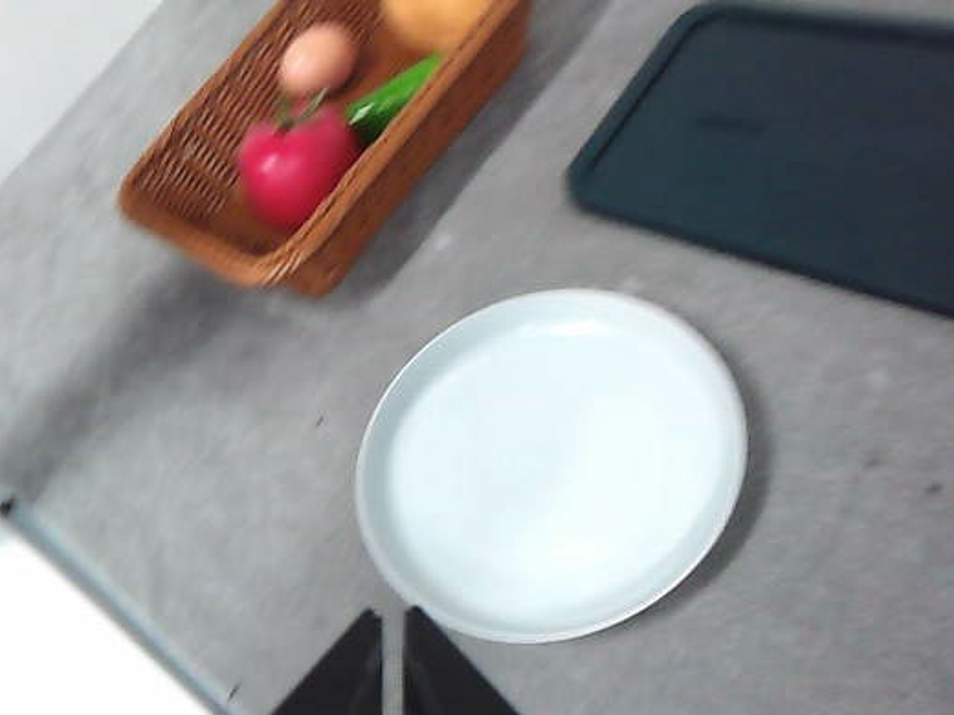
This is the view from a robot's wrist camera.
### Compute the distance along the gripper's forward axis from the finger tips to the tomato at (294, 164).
Approx. 16.0 in.

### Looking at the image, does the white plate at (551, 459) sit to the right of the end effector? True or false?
True.

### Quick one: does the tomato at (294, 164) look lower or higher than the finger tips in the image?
Higher.

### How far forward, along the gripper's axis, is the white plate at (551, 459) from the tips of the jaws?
Approx. 10.6 in.

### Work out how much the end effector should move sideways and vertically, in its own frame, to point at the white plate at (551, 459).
Right 3.1 in / down 3.3 in.

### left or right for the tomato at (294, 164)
Left.

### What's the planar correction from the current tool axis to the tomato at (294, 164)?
Left 2.2 in / up 1.8 in.

